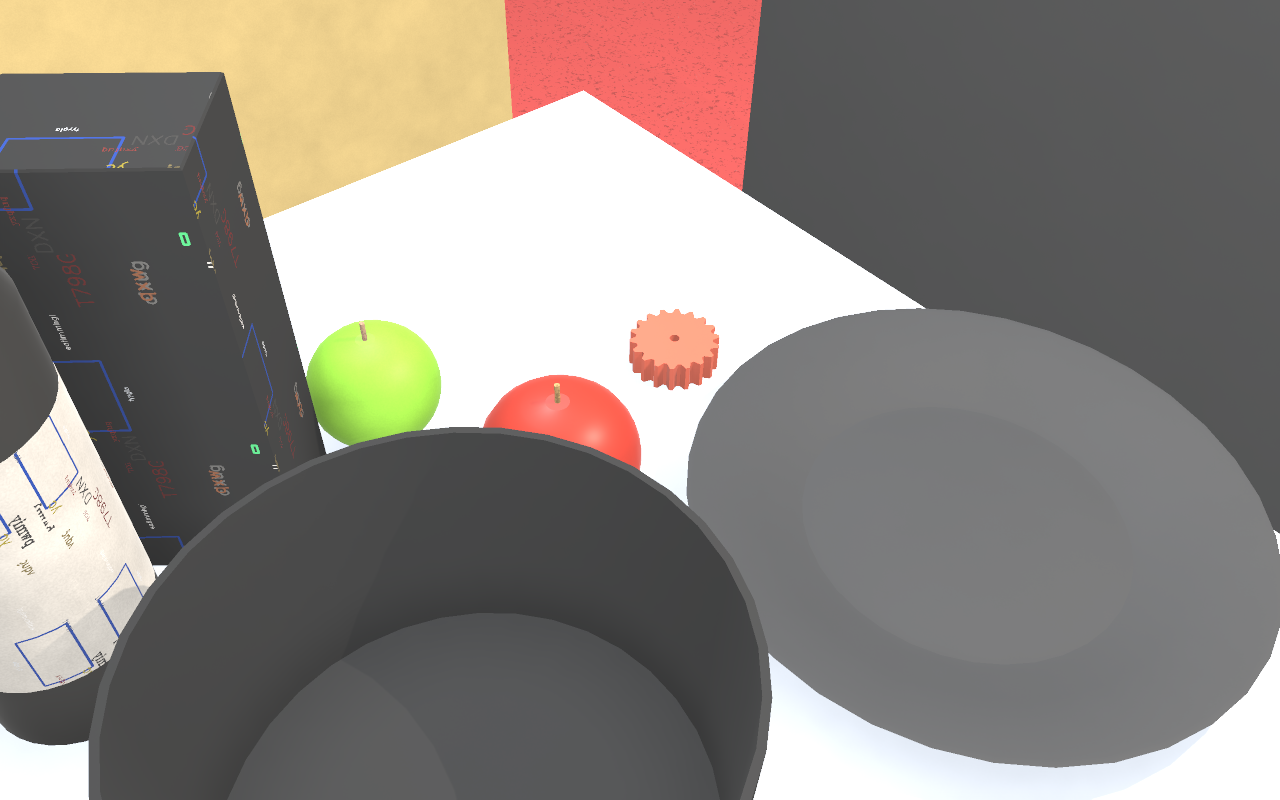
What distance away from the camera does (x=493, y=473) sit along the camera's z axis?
41.3 cm

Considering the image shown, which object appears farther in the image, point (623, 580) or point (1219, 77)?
point (1219, 77)

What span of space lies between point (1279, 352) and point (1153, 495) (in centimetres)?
24.0

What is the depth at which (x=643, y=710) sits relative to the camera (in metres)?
0.44

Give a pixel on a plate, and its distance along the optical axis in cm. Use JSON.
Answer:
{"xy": [989, 537], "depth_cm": 51.0}

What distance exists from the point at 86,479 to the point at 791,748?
0.28 meters

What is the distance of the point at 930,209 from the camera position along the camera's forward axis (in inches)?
33.75

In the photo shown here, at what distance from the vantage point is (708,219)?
0.69 metres

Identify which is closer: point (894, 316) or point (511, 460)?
point (511, 460)

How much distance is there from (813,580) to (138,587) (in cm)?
27.9

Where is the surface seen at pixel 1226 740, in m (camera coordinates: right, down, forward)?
(0.238, 0.138, 0.444)

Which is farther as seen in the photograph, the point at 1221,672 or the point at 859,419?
the point at 859,419

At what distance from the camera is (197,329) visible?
39.7 centimetres

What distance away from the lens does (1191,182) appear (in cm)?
68.3

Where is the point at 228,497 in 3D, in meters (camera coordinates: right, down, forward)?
(-0.174, 0.041, 0.463)

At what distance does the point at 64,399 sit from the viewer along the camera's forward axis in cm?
36.4

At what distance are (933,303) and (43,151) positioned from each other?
0.70 metres

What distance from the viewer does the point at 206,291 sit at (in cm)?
38.5

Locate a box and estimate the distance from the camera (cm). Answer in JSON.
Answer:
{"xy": [154, 289], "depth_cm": 38.3}
